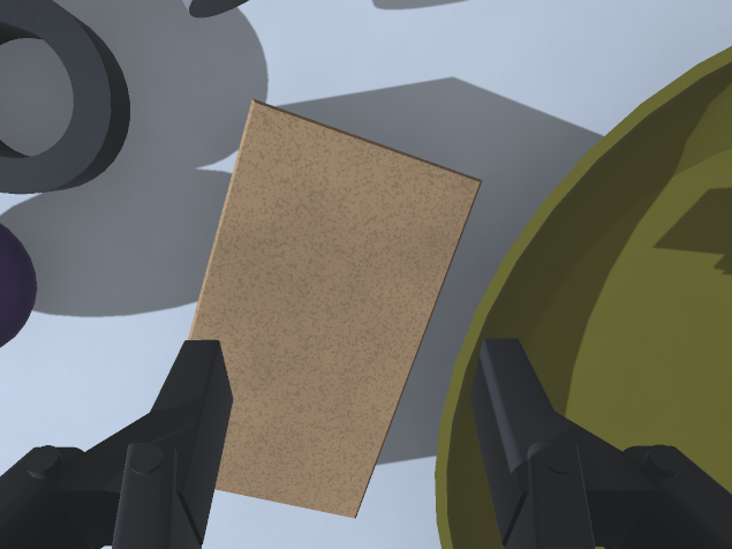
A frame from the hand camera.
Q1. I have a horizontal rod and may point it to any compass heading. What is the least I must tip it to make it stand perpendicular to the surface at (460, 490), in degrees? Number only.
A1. 51

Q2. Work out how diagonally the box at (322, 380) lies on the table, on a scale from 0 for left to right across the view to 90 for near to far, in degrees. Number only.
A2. 71

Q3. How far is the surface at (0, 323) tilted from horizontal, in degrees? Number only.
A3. 64

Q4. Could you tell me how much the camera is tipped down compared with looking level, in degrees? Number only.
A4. 75

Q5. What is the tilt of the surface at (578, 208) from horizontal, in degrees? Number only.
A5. 35

